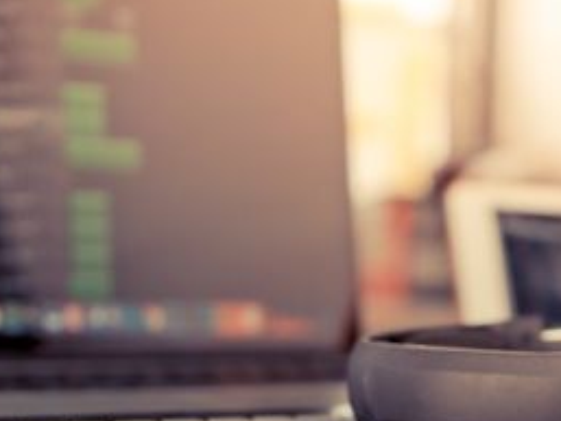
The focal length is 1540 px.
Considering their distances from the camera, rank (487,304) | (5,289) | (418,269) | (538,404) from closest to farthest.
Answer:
(538,404) → (5,289) → (487,304) → (418,269)

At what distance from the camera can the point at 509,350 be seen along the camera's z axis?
700mm

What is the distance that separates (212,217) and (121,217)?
0.07 meters

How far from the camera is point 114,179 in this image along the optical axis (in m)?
1.04

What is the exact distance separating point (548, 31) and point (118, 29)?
1.10m

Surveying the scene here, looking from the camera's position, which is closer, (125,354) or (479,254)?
(125,354)

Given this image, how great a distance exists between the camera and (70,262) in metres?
1.02

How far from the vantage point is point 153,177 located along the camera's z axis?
3.46ft

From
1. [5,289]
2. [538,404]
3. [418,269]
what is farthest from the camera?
[418,269]

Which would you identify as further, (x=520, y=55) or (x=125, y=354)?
(x=520, y=55)

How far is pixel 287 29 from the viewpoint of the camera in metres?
1.13

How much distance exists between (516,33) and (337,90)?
3.32 ft

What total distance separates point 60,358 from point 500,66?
48.4 inches

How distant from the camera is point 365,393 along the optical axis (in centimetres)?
69

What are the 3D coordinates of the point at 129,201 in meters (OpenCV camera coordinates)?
(-0.10, -0.01, 1.04)

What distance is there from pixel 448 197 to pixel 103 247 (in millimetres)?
394

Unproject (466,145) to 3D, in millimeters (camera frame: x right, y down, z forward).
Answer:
(252, -89, 2088)

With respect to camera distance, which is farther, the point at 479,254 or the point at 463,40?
the point at 463,40

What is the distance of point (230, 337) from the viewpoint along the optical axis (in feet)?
3.51

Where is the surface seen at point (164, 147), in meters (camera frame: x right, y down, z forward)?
(-0.08, -0.04, 1.06)

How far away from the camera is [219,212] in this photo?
1.08 meters

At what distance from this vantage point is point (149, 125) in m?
1.06
